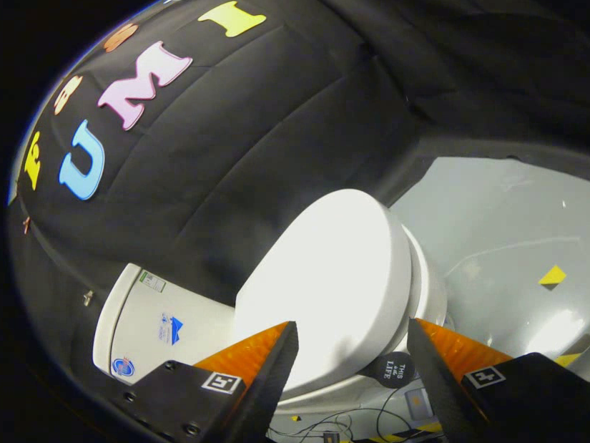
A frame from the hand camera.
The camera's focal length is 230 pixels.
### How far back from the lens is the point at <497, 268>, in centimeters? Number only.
37.8

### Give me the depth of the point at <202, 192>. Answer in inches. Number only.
31.1

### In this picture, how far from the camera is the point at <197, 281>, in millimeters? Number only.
950

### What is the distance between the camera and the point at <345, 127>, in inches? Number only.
30.1

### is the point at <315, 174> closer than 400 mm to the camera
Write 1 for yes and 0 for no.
0

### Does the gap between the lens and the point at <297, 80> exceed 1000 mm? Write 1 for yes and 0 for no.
0

